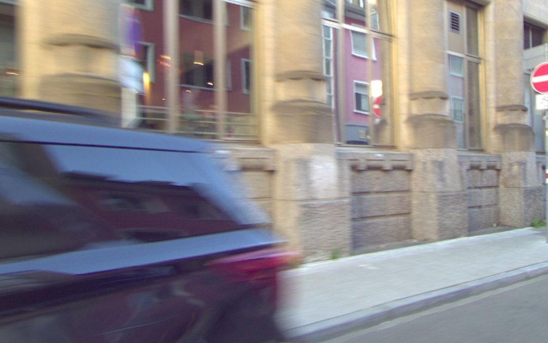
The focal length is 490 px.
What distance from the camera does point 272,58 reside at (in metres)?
7.84

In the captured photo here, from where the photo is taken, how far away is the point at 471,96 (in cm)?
1235

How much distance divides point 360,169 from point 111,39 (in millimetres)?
4797

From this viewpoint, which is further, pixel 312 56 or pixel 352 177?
pixel 352 177

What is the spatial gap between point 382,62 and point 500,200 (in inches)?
175

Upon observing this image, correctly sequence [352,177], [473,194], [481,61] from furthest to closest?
[481,61]
[473,194]
[352,177]

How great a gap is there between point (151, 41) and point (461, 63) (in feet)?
28.0

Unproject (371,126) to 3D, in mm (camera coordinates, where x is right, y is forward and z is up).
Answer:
(1937, 9497, 856)

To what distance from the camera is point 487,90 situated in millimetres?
11841

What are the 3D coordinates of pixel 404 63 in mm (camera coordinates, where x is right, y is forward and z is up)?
(2699, 9800, 2129)

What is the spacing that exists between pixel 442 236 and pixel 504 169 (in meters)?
3.54

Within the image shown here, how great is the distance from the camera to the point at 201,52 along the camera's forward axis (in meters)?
8.13

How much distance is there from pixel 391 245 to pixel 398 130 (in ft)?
8.24

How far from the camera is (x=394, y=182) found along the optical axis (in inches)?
368

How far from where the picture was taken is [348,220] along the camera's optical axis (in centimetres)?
781

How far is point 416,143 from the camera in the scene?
9607mm

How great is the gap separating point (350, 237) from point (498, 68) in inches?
268

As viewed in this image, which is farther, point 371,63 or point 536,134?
point 536,134

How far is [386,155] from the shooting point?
29.9 feet

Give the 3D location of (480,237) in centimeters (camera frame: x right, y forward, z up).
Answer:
(414, 949, -127)

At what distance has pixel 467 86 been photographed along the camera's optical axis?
11.5m

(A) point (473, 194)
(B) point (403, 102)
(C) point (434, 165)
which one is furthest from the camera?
(A) point (473, 194)

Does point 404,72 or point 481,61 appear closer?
point 404,72
